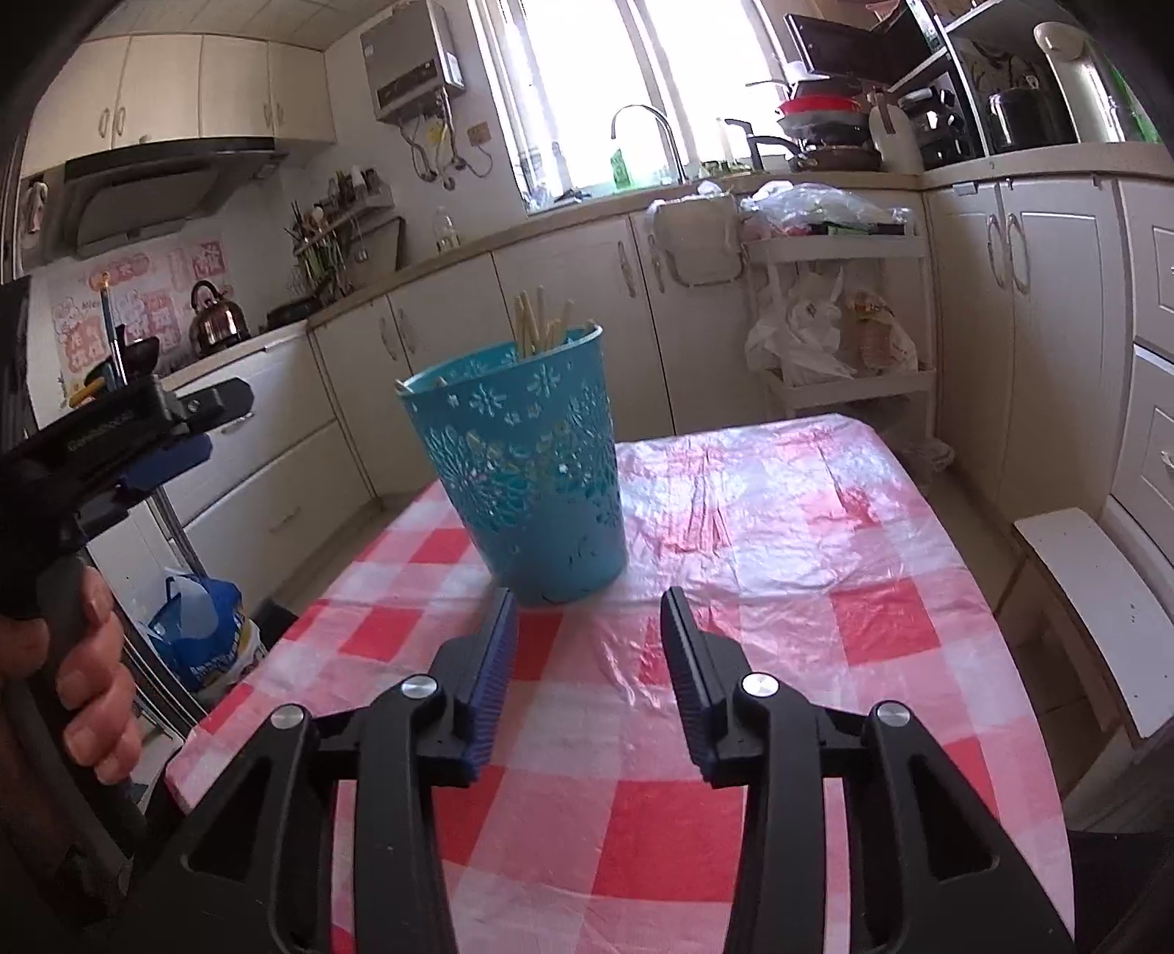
- What would you say the width of the teal holder at (528, 478) is?
A. 6.2 centimetres B. 2.2 centimetres C. 10.5 centimetres D. 3.7 centimetres
- C
- From this vantage point, how far off is the teal holder at (528, 478)?
A. 11.7 centimetres B. 51.2 centimetres C. 107.1 centimetres D. 24.5 centimetres
- D
- Distance of the teal holder at (528, 478) relative to the table at (734, 806)?
A. 9.8 centimetres B. 19.2 centimetres
- B
